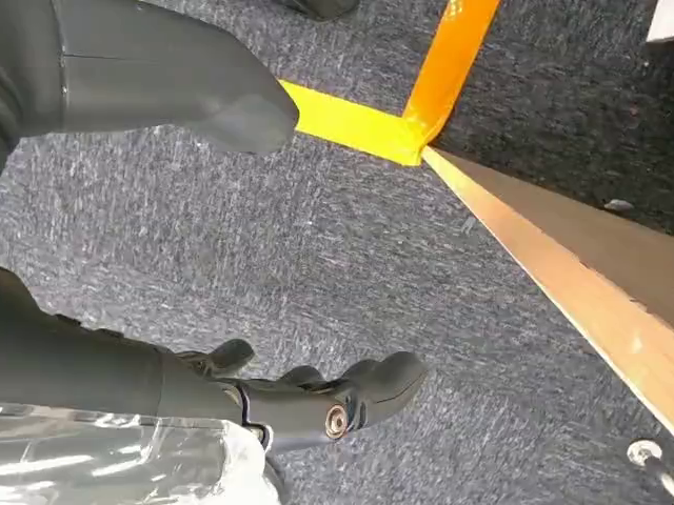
### Which one's nearer, the spot at pixel (x=425, y=170) or the spot at pixel (x=200, y=319)?
spot at pixel (x=425, y=170)

### please estimate depth for the spot at pixel (x=643, y=350)
Use centimetres. A rough figure will do.
10

### Along the optical axis, what's the offset from the spot at pixel (x=547, y=280) to the spot at pixel (x=245, y=168) (centimetres)? A rough figure will do.
52

